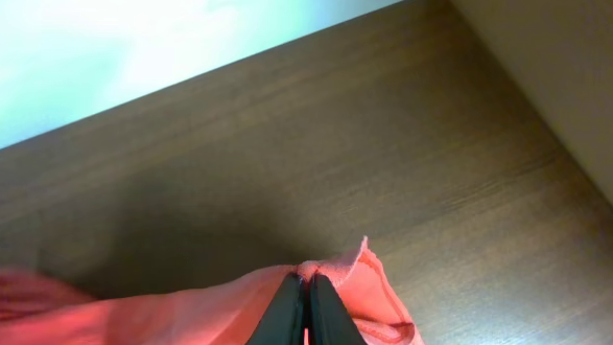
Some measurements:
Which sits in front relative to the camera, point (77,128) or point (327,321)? Point (327,321)
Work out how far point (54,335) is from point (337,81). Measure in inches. 23.4 inches
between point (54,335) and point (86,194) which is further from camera Point (86,194)
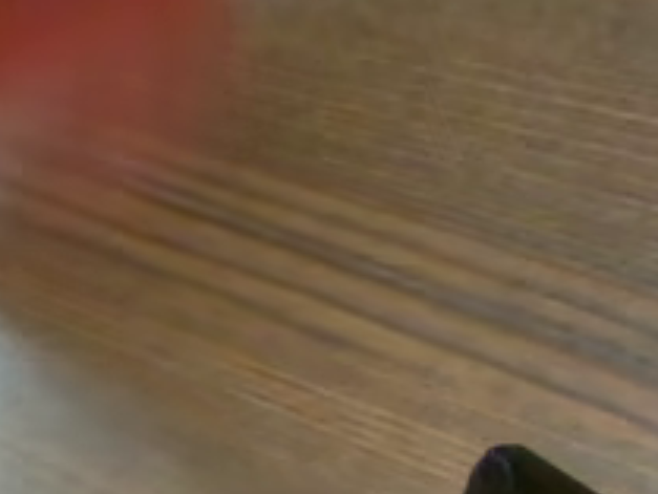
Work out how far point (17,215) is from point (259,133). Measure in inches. 3.3 inches
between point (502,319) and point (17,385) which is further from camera Point (17,385)
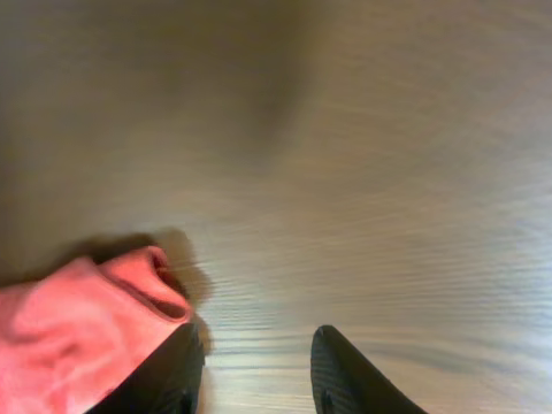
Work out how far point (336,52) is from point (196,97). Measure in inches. 2.1 inches
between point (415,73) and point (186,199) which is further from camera Point (186,199)
